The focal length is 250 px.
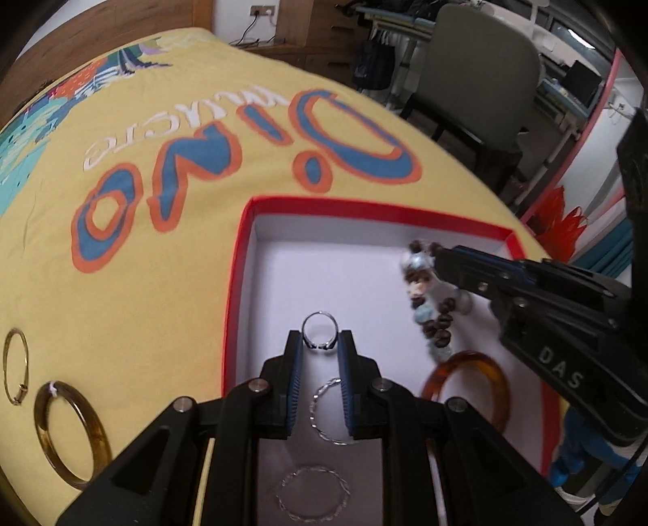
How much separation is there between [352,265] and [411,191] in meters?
0.103

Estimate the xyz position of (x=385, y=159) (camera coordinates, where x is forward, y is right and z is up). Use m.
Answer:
(0.228, 0.065, 0.114)

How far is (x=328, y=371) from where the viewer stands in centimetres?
13.0

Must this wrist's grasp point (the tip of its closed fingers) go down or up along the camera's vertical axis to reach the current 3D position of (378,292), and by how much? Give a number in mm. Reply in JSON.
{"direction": "up", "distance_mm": 22}

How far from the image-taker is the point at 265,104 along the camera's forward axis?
10.14 inches

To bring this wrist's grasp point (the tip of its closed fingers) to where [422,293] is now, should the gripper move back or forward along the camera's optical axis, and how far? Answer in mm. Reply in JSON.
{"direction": "forward", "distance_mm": 23}

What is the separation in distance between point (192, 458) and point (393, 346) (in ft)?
0.399

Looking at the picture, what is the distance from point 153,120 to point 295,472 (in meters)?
0.396

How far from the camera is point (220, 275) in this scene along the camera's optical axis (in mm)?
146

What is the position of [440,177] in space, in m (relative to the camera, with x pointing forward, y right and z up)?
(0.241, 0.133, 0.107)

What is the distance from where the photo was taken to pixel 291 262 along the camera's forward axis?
0.157 m

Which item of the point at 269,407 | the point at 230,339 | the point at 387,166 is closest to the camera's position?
the point at 269,407

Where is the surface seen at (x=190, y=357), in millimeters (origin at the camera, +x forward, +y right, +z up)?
(119, -72, -47)

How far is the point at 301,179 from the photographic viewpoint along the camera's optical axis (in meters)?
0.186

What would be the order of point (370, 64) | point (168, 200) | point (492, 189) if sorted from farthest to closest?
point (370, 64)
point (492, 189)
point (168, 200)

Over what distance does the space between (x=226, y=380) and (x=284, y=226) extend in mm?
96

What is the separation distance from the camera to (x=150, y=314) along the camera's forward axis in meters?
0.125

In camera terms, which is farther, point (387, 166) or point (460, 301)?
point (387, 166)

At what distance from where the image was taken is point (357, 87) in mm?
1378

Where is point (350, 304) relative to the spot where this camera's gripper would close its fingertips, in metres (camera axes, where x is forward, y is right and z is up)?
(0.019, 0.018, 0.015)

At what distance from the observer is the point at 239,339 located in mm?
114

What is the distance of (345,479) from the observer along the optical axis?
0.100 metres

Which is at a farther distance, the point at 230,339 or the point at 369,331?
the point at 369,331

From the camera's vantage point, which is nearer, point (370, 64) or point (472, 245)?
point (472, 245)

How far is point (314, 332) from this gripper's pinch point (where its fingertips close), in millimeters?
10

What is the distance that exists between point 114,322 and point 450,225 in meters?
0.236

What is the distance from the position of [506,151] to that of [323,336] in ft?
3.001
